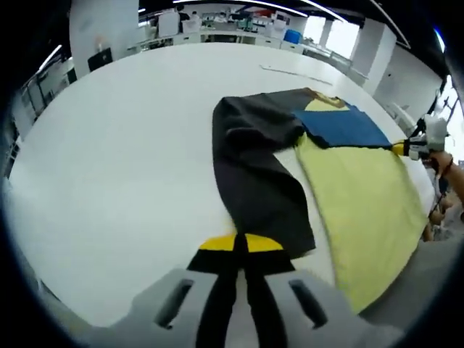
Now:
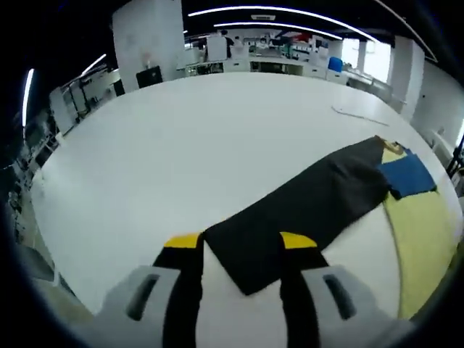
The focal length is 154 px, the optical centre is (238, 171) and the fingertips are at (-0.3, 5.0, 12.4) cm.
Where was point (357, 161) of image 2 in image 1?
[267, 103]
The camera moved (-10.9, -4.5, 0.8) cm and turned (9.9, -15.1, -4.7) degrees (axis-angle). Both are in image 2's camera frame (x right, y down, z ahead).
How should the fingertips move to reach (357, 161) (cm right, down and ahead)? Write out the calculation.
Match in image 1: (267, 103)
Lens distortion: too large to triangulate
Depth: about 21.9 cm
Right of the camera: about 21.9 cm
Down from the camera: about -1.9 cm
Offset = (right, down, depth) - fingertips = (21.9, -1.9, 21.9) - (-0.3, 5.0, 12.4) = (22.2, -6.9, 9.5) cm
Would the fingertips close on that exact spot? no
